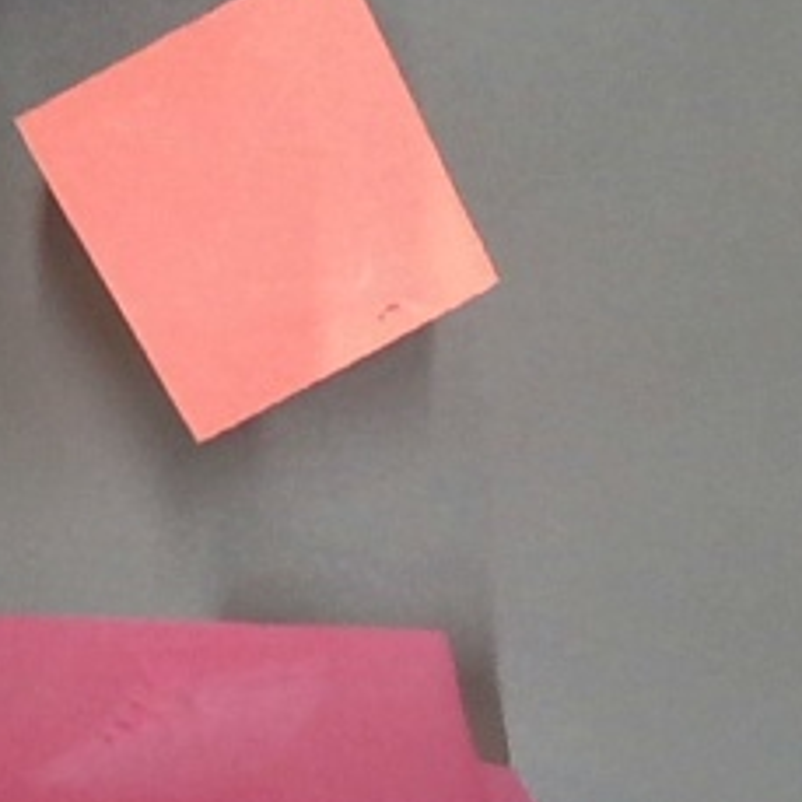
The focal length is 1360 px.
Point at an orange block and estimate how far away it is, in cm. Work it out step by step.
Position in the image: (246, 176)
Endpoints: (175, 34), (352, 364)
Span in pixels = √((352 - 175)² + (364 - 34)²) = 374 px
Physical span ≈ 6.2 cm
Depth = focal length × physical span / span in pixels = 1360 × 6.2 / 374 = 22.5 cm
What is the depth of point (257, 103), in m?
0.222
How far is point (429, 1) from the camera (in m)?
0.280
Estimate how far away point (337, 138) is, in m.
0.224
